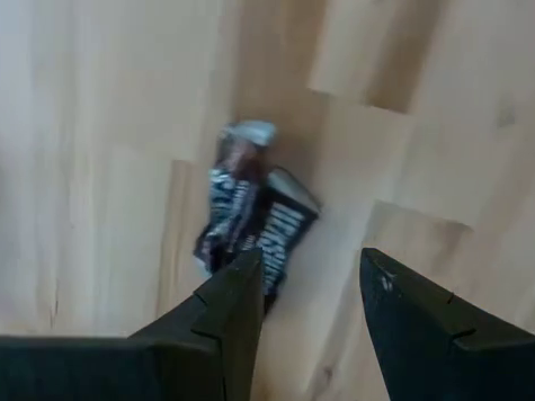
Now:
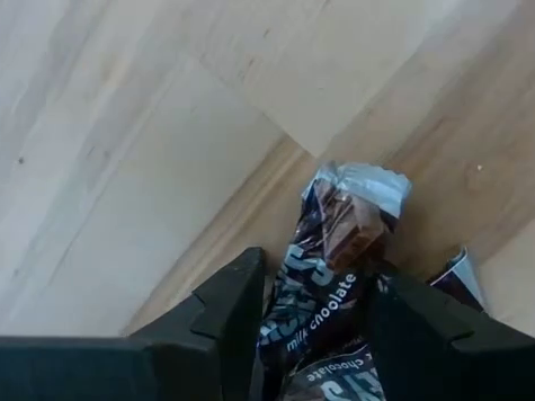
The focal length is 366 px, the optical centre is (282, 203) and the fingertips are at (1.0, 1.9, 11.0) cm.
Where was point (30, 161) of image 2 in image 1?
[76, 225]
